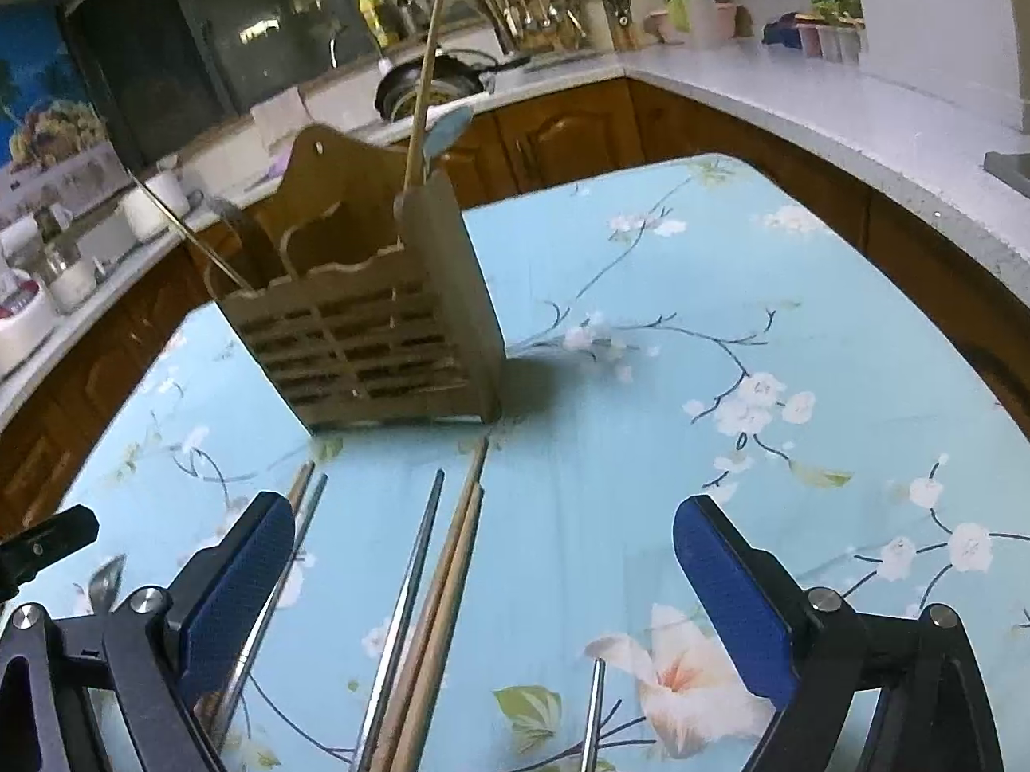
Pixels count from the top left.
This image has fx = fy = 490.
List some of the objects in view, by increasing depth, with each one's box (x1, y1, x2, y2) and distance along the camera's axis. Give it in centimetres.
1. metal spoon: [423, 105, 474, 167]; 23.5 cm
2. wooden utensil holder: [213, 125, 505, 429]; 24.7 cm
3. black frying pan: [375, 49, 530, 122]; 118.6 cm

